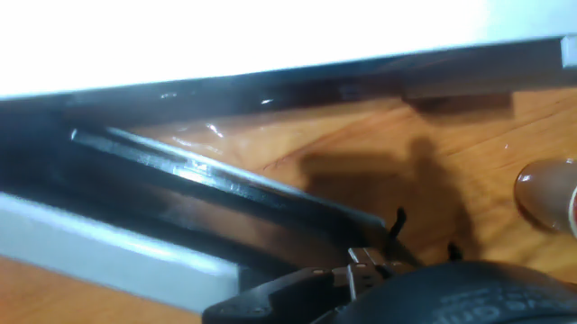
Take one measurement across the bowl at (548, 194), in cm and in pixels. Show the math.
Actual size ≈ 7.9 cm
Edge pixels: (544, 159), (544, 227)
Size in the image = 227 - 159 = 68 px
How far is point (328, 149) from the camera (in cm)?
45.8
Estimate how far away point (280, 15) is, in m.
0.177
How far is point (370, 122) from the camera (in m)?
0.457
